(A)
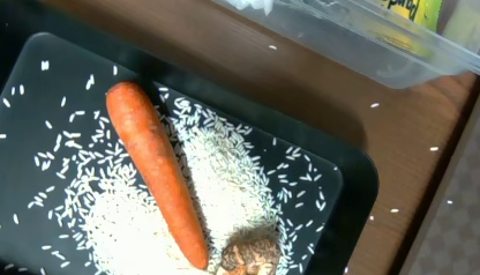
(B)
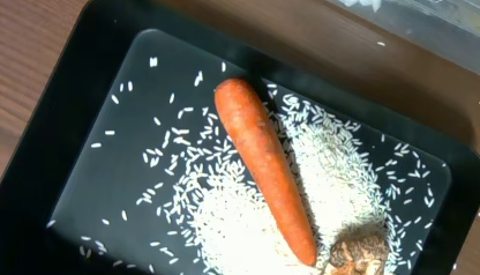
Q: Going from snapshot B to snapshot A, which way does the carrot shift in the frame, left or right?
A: left
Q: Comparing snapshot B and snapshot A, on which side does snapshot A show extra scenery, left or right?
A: right
